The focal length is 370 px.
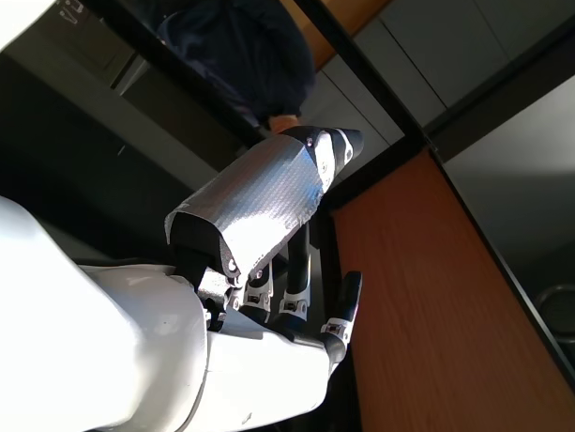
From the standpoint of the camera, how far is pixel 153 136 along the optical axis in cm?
211.0

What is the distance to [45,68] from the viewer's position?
74.53 inches

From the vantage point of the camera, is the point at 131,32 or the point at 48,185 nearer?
the point at 131,32

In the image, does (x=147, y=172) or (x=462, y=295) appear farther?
(x=147, y=172)

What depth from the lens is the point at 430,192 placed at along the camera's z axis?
0.71m

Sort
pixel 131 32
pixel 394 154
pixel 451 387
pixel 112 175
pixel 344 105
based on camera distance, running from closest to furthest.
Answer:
pixel 451 387
pixel 131 32
pixel 394 154
pixel 344 105
pixel 112 175

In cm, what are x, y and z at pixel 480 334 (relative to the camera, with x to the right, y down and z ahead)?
(25.6, 15.8, 48.4)

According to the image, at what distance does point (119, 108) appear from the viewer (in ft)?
6.61

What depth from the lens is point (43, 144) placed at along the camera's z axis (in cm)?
259.5

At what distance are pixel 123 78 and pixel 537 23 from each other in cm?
210.0

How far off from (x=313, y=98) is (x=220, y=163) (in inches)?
27.03

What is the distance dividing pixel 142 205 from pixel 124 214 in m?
0.20

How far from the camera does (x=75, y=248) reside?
2.79 m

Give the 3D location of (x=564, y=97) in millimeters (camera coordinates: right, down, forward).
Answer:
(1287, -552, 1711)

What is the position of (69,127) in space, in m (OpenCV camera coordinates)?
(-1.484, -0.605, 2.487)

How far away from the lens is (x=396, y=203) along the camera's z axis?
773 mm

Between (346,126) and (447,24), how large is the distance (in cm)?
73.3

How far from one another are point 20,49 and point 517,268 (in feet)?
10.42

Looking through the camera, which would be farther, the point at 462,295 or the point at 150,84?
the point at 150,84

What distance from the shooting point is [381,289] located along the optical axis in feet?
2.18

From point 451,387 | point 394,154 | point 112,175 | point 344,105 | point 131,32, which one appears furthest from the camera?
point 112,175

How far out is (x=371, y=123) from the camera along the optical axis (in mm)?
2249

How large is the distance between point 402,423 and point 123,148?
247.7 centimetres
